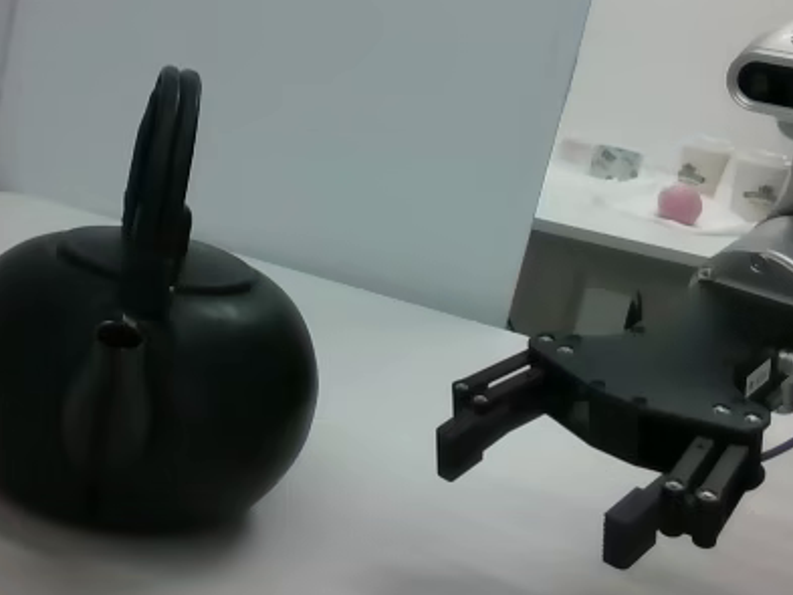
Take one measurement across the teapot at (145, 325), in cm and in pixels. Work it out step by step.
Real size ≈ 11.8 cm
Opposite edges: (45, 236), (295, 458)
Apparent size = √((295 − 45)² + (458 − 236)²) = 334 px
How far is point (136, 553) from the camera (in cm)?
40.7
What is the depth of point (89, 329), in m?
0.39
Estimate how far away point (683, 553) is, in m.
0.51
